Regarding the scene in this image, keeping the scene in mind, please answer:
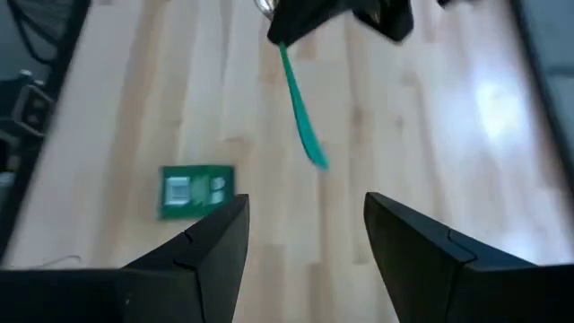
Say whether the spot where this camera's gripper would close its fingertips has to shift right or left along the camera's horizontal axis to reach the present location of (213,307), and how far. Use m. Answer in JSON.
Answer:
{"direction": "left", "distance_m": 0.027}

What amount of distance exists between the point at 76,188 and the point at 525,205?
0.593 metres

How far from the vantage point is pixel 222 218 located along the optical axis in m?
0.083

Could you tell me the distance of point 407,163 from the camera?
40.9cm

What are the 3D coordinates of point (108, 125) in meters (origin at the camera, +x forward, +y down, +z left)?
(0.343, -0.041, 0.209)

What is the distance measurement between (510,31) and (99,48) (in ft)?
2.310

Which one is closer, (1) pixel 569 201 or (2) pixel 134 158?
(2) pixel 134 158

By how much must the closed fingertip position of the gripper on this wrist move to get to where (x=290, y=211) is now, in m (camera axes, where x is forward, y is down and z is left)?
(0.244, 0.043, 0.005)

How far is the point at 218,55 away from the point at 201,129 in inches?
4.57

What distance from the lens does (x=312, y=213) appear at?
1.175 feet

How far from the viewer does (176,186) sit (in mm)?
306

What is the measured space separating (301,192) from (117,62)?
28.8 centimetres

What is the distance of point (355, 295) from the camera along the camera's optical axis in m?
0.336

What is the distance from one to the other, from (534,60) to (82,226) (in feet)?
2.458

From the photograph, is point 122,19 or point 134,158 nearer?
point 134,158

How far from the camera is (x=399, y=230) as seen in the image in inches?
3.41

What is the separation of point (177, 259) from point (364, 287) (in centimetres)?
32.9

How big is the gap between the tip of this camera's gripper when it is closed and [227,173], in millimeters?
227

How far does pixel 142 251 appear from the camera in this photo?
12.09 inches

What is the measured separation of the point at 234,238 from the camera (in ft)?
0.268

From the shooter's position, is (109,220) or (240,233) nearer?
(240,233)

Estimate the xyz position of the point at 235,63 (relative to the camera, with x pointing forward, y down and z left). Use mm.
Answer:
(406, -135, 70)

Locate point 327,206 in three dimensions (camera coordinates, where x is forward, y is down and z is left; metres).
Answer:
(0.365, 0.058, -0.053)

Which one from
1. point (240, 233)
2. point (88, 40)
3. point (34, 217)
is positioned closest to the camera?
point (240, 233)

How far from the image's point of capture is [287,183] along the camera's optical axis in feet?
1.195

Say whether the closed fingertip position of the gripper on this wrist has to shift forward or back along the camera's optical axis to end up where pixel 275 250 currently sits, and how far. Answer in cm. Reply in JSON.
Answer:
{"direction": "forward", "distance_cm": 22.6}

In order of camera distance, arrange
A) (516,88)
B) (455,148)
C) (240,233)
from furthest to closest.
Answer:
(516,88) > (455,148) > (240,233)
